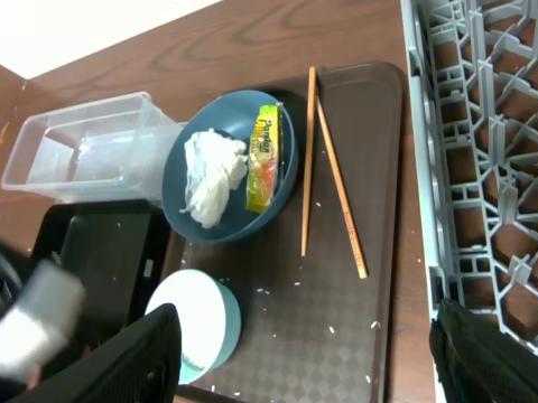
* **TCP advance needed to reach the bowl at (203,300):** 27.4 cm
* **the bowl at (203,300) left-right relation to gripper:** left
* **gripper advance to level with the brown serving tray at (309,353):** 19.7 cm
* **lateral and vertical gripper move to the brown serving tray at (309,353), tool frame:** 0.8 cm right and 22.2 cm down
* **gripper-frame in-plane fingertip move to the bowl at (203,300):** 11.8 cm left and 22.0 cm down
